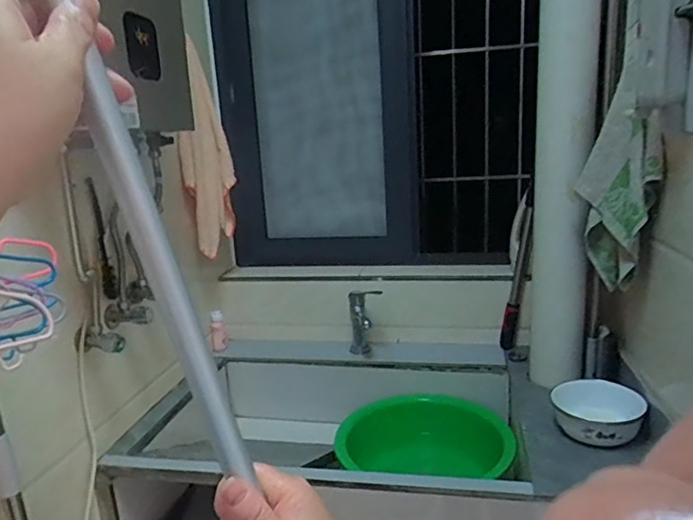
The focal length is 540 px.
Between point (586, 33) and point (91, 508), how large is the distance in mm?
1153

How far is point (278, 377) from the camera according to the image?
56.81 inches

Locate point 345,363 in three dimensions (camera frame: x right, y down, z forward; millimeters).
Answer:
(-2, 265, 1393)

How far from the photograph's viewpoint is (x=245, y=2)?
4.629 ft

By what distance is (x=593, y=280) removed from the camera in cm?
103.3

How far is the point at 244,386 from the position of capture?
4.791 feet

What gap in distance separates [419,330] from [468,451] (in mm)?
322

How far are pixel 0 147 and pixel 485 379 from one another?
1215mm

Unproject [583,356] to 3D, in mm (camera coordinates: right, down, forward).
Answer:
(490, 199, 1120)

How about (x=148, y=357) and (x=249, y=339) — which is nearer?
(x=148, y=357)

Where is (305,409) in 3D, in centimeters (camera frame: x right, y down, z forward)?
(-11.1, 40.1, 145.6)

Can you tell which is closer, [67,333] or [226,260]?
[67,333]

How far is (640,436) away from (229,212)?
40.24 inches

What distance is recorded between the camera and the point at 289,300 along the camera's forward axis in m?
1.50

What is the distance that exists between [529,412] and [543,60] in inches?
25.65

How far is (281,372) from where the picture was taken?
1435mm

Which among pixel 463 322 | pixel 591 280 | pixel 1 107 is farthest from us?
pixel 463 322

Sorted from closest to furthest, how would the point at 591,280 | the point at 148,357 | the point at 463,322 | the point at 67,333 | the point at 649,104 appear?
the point at 649,104, the point at 67,333, the point at 591,280, the point at 148,357, the point at 463,322

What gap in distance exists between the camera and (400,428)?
4.213 ft

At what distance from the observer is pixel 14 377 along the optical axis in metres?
0.88

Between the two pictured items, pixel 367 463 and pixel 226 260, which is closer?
pixel 367 463

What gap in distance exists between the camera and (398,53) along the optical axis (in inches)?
51.79

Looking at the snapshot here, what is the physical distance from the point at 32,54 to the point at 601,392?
1022 mm
